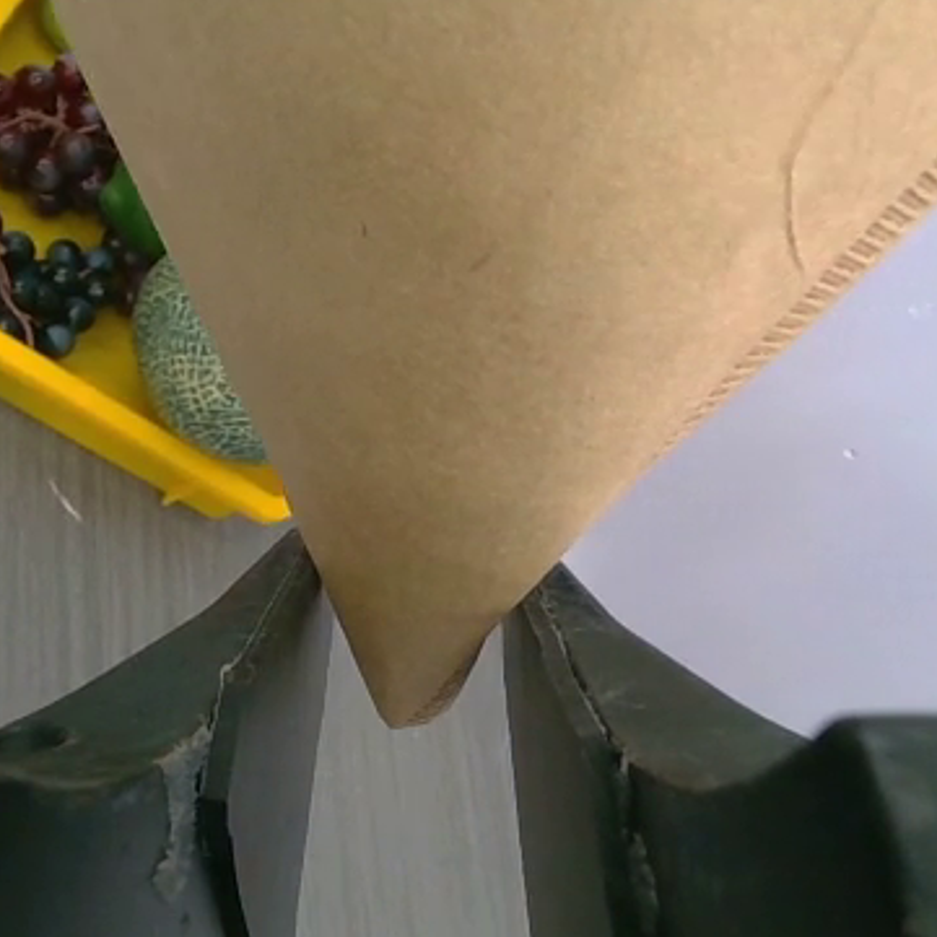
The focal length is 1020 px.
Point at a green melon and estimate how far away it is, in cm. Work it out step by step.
Pixel: (195, 401)
Opposite edges: (140, 290), (221, 455)
Size in the image = √((221 − 140)² + (455 − 290)²) = 184 px
Actual size ≈ 8.4 cm
Depth = focal length × actual size ÷ size in the image = 1020 × 8.4 ÷ 184 = 46.6 cm
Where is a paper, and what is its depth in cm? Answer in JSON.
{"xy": [517, 120], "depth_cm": 8.2}
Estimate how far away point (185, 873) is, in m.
0.06
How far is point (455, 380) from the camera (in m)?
0.10
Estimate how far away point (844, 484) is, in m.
0.58
